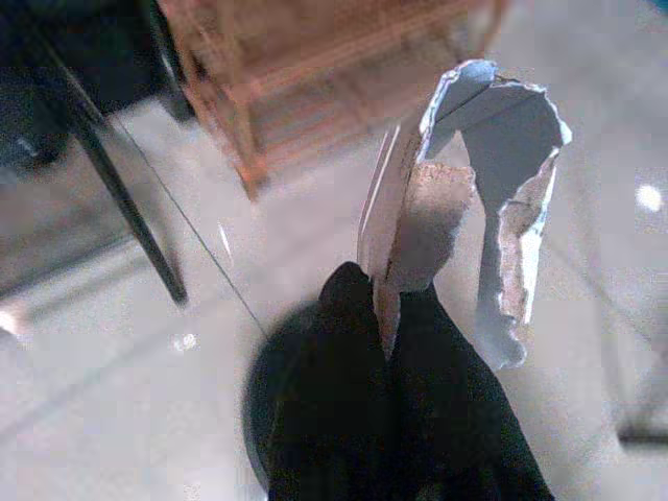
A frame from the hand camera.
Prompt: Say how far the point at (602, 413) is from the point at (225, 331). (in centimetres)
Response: about 63.6 cm

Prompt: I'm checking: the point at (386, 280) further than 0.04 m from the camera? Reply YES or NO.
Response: YES

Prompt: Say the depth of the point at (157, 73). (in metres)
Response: about 0.790 m

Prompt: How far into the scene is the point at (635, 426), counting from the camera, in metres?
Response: about 0.689 m

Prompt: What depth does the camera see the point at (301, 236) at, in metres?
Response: about 0.779 m

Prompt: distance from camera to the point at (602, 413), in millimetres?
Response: about 695 mm

